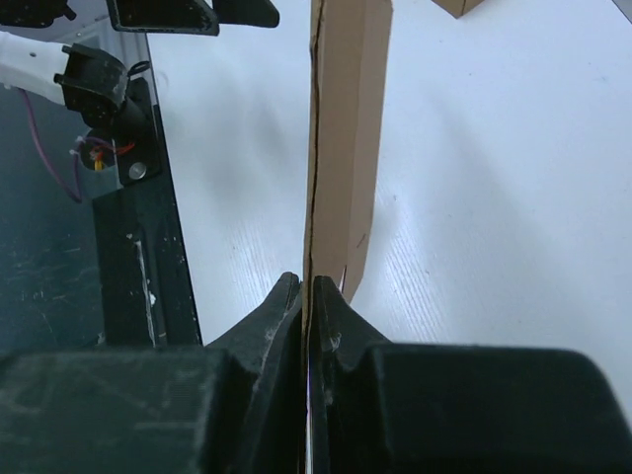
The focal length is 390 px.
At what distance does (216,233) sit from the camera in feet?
1.81

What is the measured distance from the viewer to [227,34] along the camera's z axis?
0.67 meters

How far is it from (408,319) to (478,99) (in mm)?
324

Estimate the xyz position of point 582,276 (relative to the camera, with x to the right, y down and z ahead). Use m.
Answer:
(0.312, 0.050, 0.446)

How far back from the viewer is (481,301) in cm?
45.8

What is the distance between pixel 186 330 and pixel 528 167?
0.50m

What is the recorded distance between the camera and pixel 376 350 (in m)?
0.03

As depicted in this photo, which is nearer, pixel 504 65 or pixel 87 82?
pixel 87 82

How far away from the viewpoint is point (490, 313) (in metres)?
0.45

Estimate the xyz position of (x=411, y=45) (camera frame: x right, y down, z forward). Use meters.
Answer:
(0.150, -0.289, 0.592)

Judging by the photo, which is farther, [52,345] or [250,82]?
[250,82]

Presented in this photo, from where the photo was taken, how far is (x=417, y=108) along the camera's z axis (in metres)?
0.56

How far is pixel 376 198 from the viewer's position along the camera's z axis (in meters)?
0.52

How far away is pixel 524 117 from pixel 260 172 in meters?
0.37

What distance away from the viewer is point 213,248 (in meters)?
0.55

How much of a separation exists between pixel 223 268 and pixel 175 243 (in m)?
0.09

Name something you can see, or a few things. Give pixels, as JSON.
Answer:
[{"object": "cardboard", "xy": [341, 148]}]
